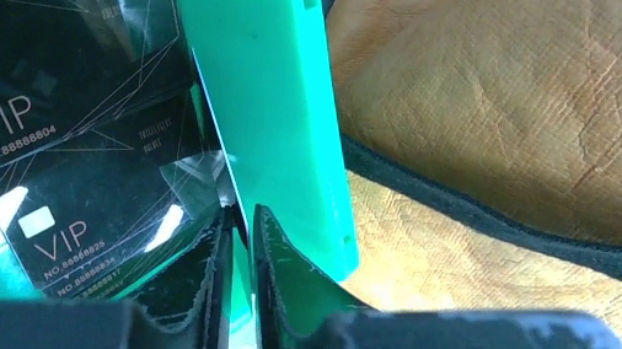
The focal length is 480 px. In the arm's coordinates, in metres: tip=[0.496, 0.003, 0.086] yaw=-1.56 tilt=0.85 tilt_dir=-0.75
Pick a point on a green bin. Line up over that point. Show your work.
Green bin: pixel (266, 21)
Spot straight below the gripper: (150, 173)
Gap right in the image ≈ 0.013 m
Gap up in the image ≈ 0.059 m
Image right, in the arm's axes = (cos(yaw), sin(yaw)) = (cos(-1.56), sin(-1.56)) = (0.011, -1.000)
Image up, in the arm's axes = (-sin(yaw), cos(yaw)) = (1.000, 0.011)
Move = gap right * image right + gap up * image up = 0.013 * (0.011, -1.000) + 0.059 * (1.000, 0.011) = (0.059, -0.012) m
New position = tip + move = (0.496, 0.003) + (0.059, -0.012) = (0.555, -0.009) m
Distance to move = sqrt(0.059^2 + (-0.012)^2) = 0.060 m
Lined up before moving (within 0.02 m)? 0.060 >= 0.02, so no
